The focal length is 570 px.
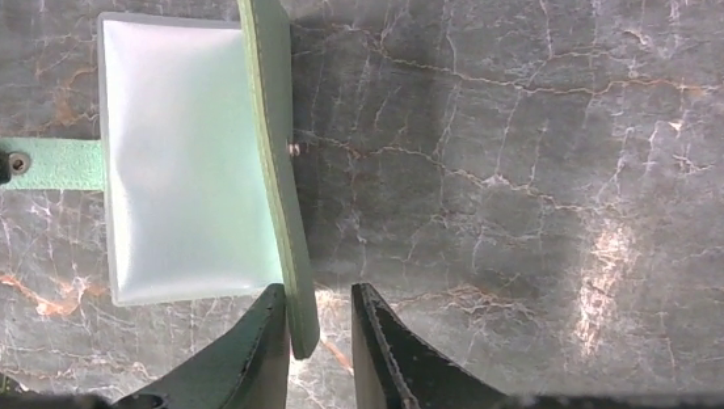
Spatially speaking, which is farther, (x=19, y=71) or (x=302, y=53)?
(x=19, y=71)

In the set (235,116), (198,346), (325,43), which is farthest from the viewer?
(198,346)

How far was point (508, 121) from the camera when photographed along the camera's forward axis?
0.191 meters

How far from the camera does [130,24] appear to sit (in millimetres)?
170

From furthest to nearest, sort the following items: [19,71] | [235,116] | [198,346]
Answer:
[19,71]
[198,346]
[235,116]

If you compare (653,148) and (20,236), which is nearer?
(653,148)

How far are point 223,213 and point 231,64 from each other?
4.5 centimetres

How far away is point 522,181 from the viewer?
19.0 cm

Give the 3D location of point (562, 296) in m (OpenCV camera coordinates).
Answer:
(0.065, 0.030, 0.188)

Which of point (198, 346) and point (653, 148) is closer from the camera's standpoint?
point (653, 148)

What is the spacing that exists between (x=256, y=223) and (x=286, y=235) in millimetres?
24

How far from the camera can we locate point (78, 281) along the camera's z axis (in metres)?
0.249

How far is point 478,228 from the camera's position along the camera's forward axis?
195 millimetres

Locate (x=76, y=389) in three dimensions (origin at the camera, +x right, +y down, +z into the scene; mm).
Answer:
(-134, 87, 253)

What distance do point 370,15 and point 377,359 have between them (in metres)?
0.143

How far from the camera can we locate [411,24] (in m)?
0.199

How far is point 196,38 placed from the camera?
0.168 metres

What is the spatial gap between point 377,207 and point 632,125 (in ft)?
0.281

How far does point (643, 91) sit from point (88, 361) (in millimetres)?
247

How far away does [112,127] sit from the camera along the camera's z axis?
174mm

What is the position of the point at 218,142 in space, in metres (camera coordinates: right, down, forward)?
(-0.044, -0.019, 0.171)

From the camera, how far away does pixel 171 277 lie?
179 mm

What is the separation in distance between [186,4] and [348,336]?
0.476 feet
